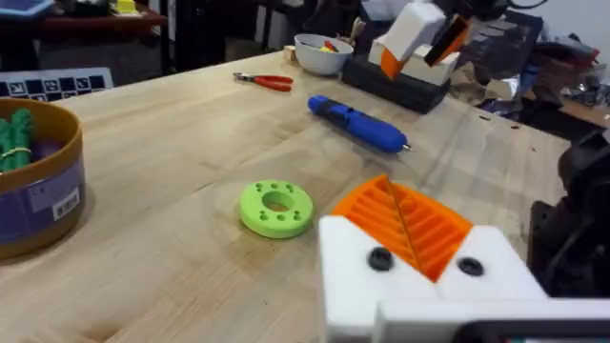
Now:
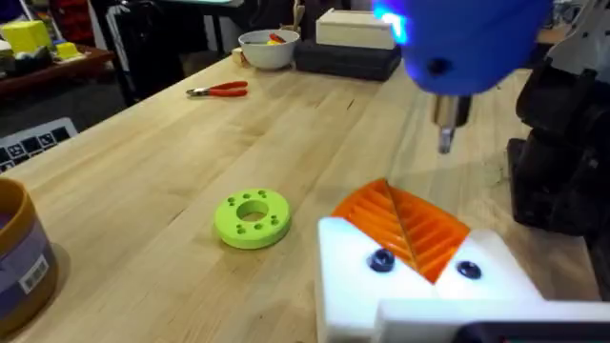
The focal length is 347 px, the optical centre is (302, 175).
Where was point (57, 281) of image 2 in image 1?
[80, 217]
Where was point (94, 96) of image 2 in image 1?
[134, 55]
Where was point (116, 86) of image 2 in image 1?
[157, 51]
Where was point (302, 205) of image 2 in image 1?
[325, 208]
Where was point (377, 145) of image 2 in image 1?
[406, 172]
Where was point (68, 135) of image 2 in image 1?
[103, 85]
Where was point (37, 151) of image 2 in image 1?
[71, 92]
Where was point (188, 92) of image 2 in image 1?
[234, 75]
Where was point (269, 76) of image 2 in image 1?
[314, 80]
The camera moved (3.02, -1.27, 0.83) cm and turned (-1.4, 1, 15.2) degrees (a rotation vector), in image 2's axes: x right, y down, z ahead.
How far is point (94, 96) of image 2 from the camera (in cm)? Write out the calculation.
Same point in image 1: (134, 55)
Lens distortion: small
Without the rotation = (134, 55) rotated by (1.4, -1, -15.2) degrees = (98, 94)
Disparity in x = 98 - 94 = 4 px, too small to triangulate
Depth ≈ 327.2 cm
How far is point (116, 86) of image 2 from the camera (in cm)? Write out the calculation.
Same point in image 1: (157, 51)
Lens distortion: small
Without the rotation = (157, 51) rotated by (1.4, -1, -15.2) degrees = (120, 84)
Disparity in x = 120 - 116 = 4 px, too small to triangulate
Depth ≈ 346.2 cm
